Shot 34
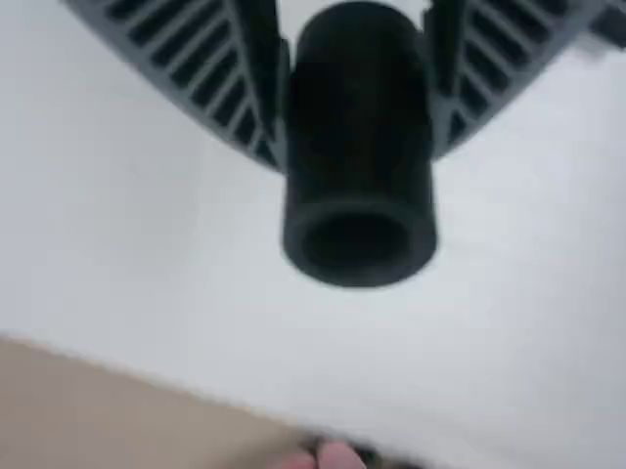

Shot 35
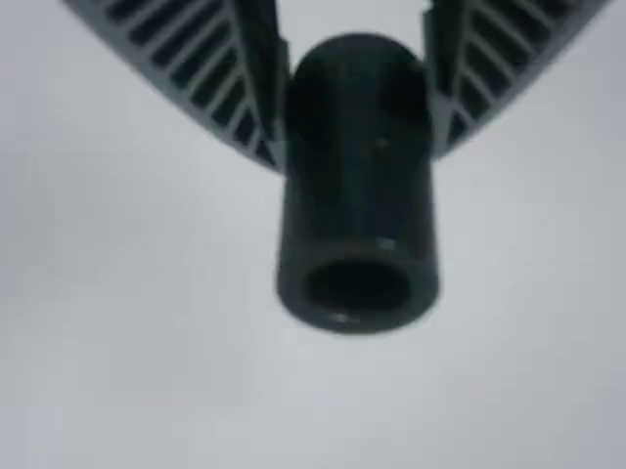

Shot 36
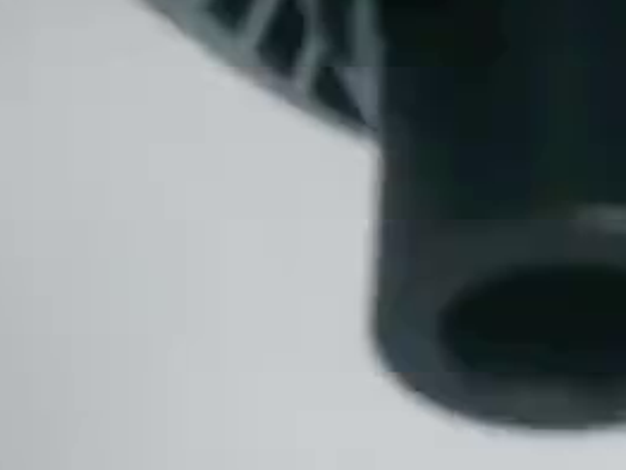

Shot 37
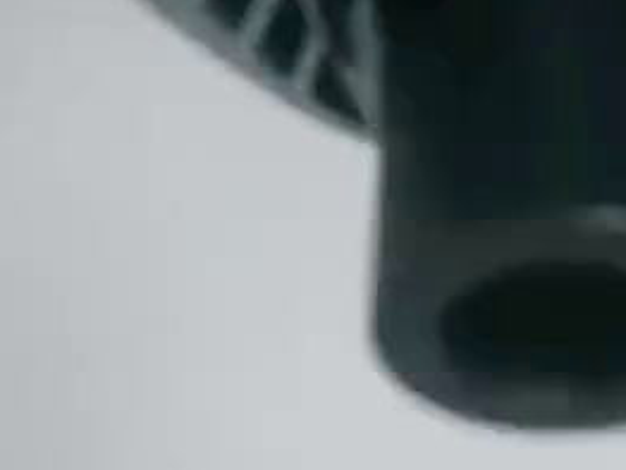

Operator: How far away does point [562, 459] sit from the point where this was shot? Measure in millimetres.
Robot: 266
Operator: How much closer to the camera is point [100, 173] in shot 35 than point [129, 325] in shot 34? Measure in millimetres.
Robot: 136
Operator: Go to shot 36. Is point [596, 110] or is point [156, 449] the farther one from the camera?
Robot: point [156, 449]
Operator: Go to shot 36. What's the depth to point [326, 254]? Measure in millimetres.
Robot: 251
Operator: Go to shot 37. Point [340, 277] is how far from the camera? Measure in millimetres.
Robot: 253
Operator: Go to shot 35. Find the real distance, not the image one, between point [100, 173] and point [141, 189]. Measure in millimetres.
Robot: 17
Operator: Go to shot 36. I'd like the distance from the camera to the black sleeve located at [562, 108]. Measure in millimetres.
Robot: 72
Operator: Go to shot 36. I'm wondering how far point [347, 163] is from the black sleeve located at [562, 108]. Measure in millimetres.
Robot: 173
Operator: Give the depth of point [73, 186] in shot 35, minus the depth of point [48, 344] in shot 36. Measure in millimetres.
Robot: -76
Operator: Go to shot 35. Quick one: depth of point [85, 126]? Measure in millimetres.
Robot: 171
